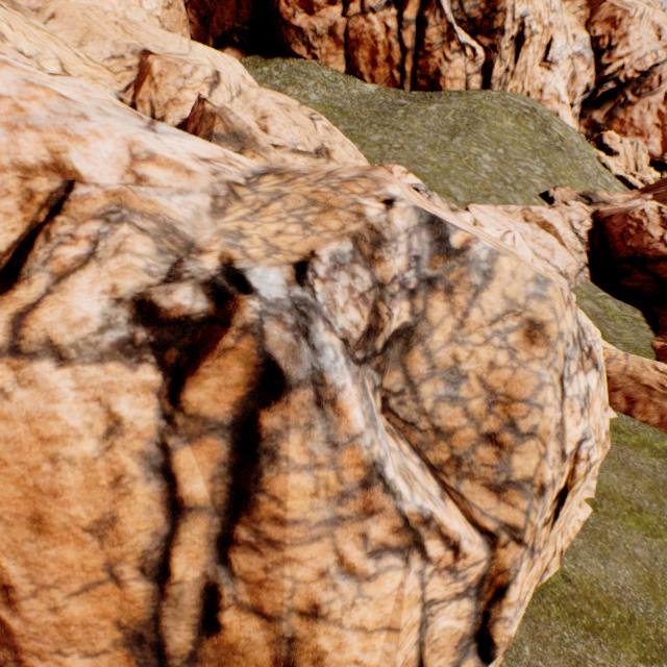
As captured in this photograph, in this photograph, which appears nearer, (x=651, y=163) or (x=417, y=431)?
(x=417, y=431)

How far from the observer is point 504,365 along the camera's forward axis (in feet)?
16.6

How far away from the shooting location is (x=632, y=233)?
61.1 feet

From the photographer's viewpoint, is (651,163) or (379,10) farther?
(651,163)

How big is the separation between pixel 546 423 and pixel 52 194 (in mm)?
7411

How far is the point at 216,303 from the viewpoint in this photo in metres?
3.74

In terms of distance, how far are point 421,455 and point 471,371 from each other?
146cm

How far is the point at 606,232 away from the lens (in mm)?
19672

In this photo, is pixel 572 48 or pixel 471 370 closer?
pixel 471 370

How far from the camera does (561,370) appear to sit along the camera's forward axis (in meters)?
5.25

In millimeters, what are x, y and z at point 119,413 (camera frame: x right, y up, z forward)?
(-2361, -879, 3676)

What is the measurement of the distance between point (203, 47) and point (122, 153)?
937 inches

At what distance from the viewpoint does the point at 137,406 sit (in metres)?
3.70

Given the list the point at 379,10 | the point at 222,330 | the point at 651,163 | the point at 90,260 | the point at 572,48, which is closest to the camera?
the point at 222,330

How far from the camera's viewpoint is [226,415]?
3631 millimetres

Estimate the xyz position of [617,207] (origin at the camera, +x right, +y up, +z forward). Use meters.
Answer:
(17.02, 7.53, 19.98)

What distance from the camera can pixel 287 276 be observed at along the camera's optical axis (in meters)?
4.05

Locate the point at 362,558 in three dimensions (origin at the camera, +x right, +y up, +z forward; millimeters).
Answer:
(335, -2621, 3893)

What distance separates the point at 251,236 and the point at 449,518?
15.1 ft

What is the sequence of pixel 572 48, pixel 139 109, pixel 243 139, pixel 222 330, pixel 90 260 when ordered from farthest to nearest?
1. pixel 572 48
2. pixel 139 109
3. pixel 243 139
4. pixel 90 260
5. pixel 222 330

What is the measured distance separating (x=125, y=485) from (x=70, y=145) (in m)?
4.53

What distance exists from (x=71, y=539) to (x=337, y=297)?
13.3ft

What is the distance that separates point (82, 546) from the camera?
12.1ft
